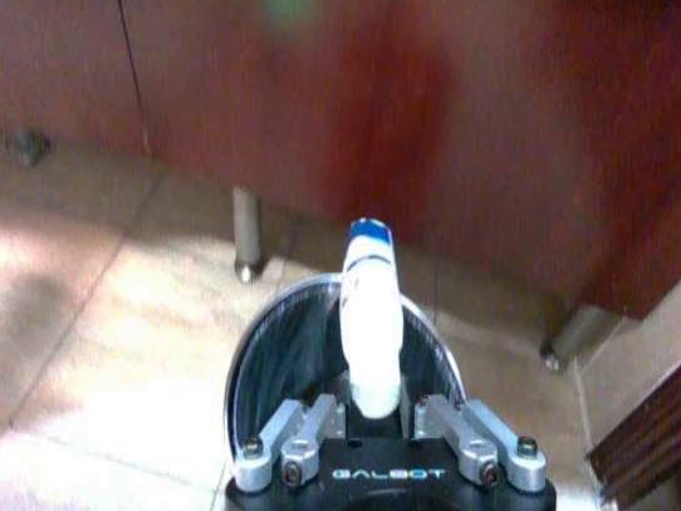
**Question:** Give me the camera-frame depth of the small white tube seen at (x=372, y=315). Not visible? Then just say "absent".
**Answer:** Around 223 millimetres.

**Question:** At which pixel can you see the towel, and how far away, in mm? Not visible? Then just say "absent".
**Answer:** absent

